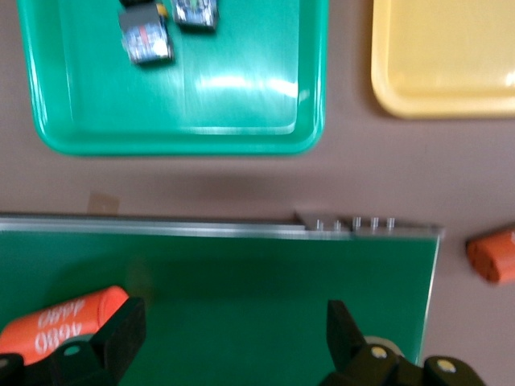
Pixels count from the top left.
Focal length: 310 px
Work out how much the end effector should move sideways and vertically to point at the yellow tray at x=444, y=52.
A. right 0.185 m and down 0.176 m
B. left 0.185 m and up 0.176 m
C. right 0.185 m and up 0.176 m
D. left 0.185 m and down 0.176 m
C.
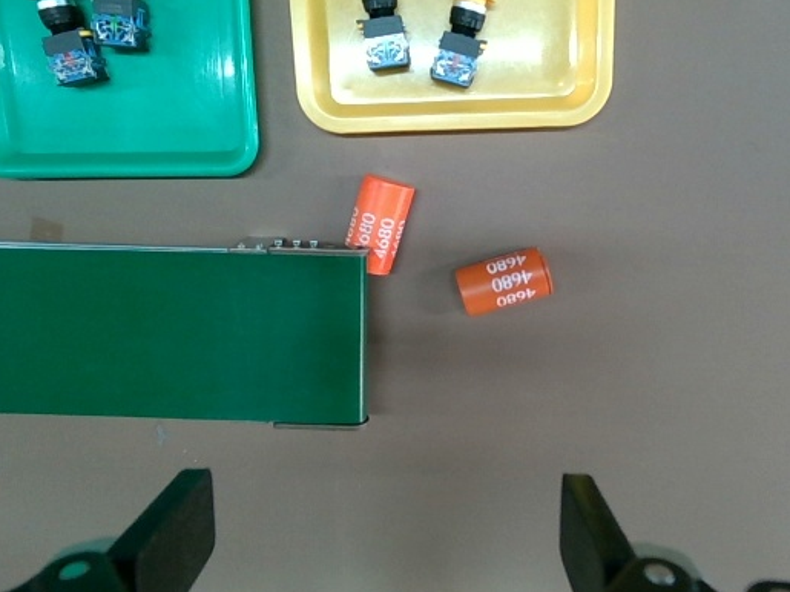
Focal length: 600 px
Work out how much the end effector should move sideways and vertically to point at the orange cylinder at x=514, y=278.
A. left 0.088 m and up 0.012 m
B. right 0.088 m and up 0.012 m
B.
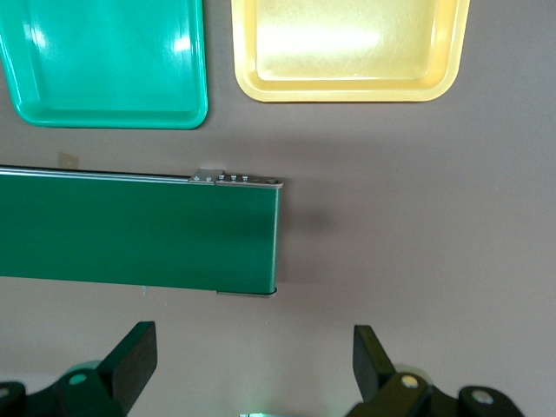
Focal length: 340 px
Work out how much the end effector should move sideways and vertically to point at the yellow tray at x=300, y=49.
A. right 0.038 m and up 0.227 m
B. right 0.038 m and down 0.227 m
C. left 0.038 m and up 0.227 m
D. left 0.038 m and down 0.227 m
A.
